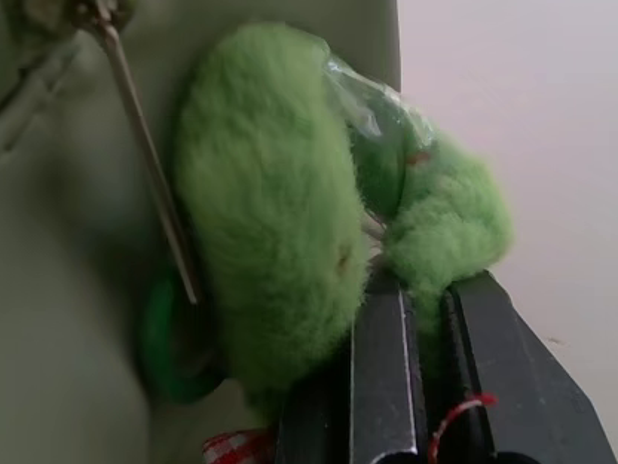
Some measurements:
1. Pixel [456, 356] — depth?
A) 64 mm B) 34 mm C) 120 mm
A
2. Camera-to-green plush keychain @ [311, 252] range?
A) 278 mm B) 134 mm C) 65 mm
C
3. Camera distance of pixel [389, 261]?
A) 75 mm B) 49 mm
A
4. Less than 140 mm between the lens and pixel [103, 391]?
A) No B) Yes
B
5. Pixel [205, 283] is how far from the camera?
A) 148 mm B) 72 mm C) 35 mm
B
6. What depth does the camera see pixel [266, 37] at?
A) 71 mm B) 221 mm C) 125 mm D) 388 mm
A
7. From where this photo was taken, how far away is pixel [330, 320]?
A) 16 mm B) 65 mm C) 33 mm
B
